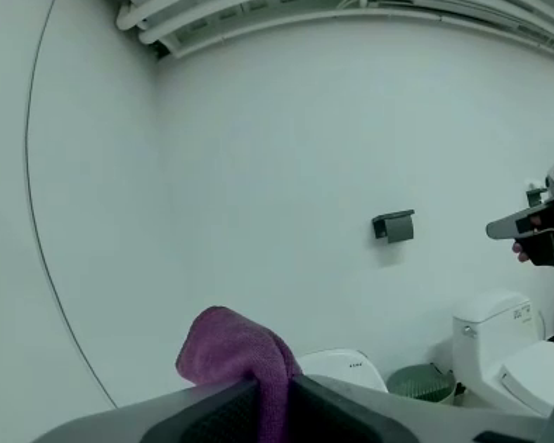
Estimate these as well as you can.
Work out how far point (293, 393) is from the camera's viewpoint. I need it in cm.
Approximately 8.1 cm.
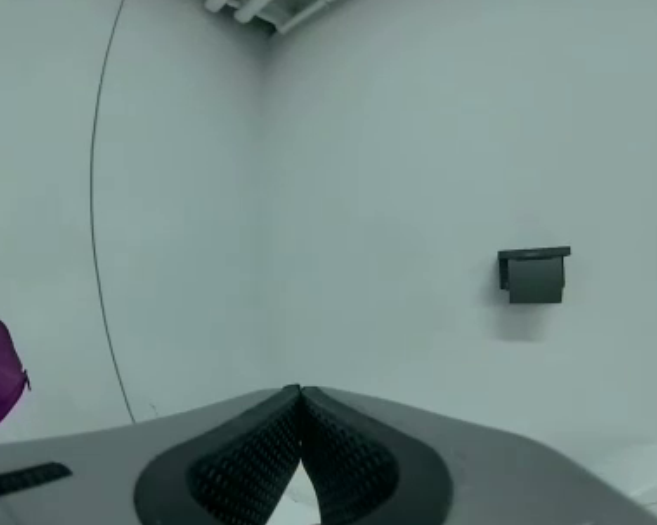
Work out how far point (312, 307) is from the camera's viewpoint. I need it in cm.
Approximately 108.8 cm.
